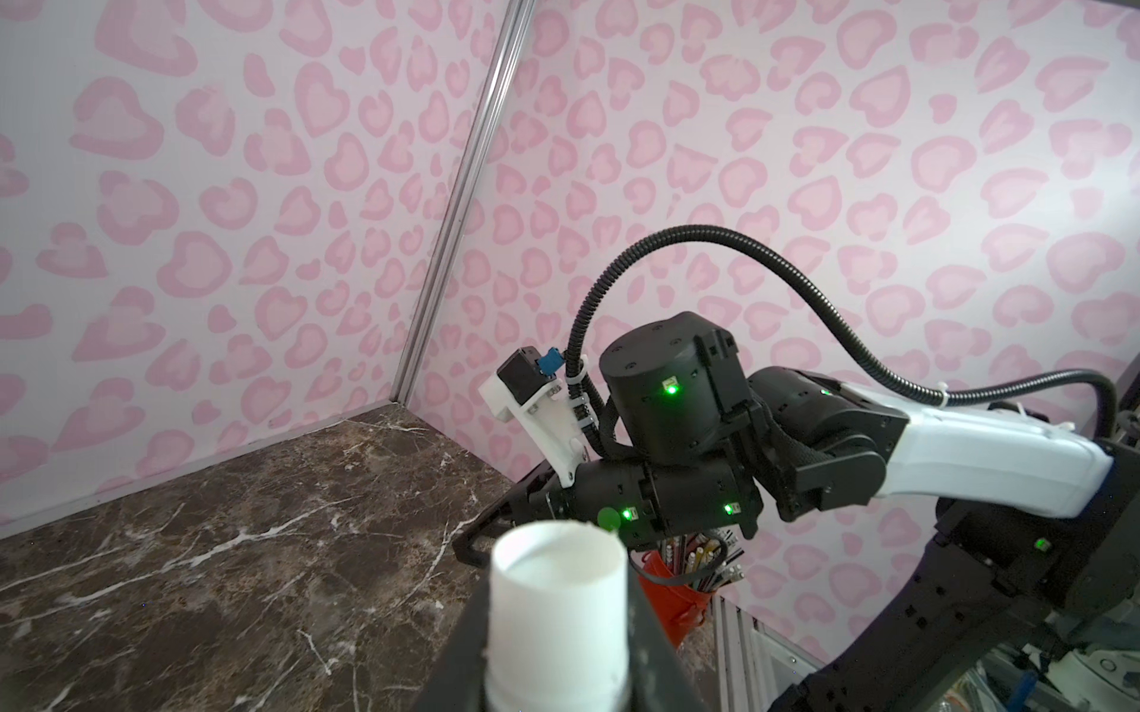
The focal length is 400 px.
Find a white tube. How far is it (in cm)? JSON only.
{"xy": [576, 683], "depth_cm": 5.7}
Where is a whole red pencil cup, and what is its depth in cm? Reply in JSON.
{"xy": [678, 604], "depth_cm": 52.3}
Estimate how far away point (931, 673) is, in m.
0.316
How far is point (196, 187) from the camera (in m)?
0.419
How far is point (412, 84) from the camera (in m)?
0.598
